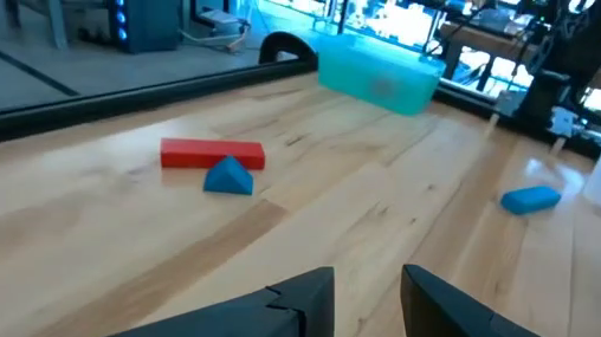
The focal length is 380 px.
**Question:** Distance from camera: which is greater, the blue block seen at (228,179) or the teal bin?
**Answer:** The teal bin

**Question:** Edge to edge, how wide is the blue block seen at (228,179)?
**Answer:** Approximately 3.8 centimeters

